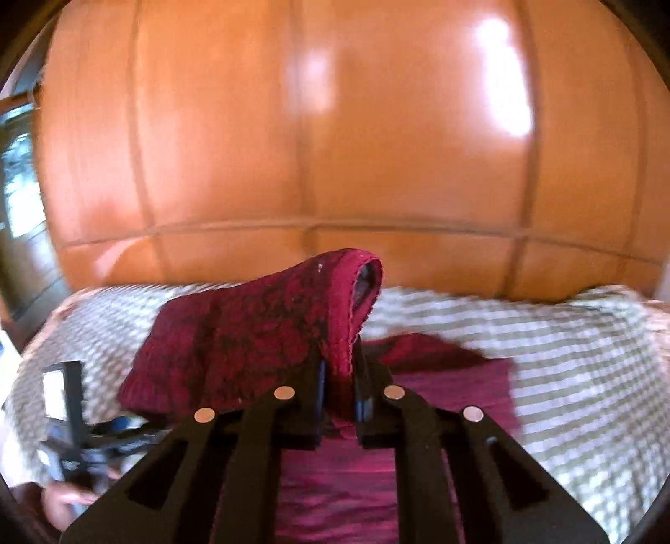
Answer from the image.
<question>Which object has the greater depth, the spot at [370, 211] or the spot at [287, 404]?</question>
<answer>the spot at [370, 211]</answer>
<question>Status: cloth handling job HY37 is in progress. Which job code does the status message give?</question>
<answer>The status message gives job code HY37.</answer>
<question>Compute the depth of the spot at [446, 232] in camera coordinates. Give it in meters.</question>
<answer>approx. 0.429 m</answer>
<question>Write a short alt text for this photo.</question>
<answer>A black two-fingered gripper lifts a folded dark red patterned cloth above a checked fabric surface.</answer>
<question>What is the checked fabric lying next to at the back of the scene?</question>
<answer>The checked fabric lies next to a glossy orange-brown panelled surface.</answer>
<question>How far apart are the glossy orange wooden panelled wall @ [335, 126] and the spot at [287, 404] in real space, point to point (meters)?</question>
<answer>approx. 0.389 m</answer>
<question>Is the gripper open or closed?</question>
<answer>Closed on some fabric</answer>
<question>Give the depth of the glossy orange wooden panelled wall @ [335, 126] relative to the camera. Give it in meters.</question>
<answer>approx. 0.346 m</answer>
